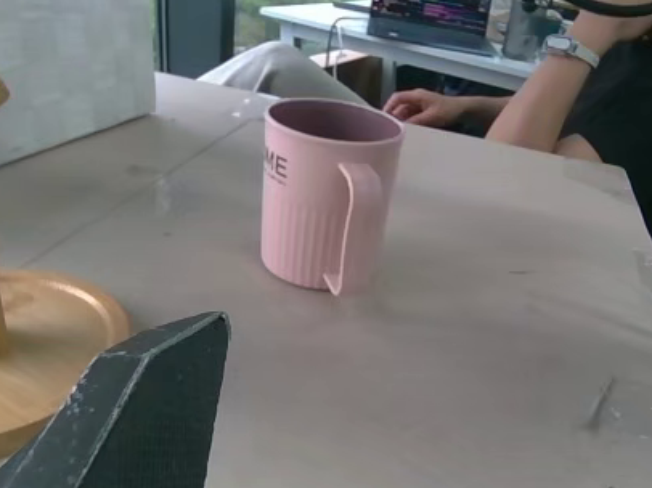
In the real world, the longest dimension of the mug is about 112 mm.
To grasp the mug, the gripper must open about 72 mm.
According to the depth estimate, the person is 820 mm from the camera.
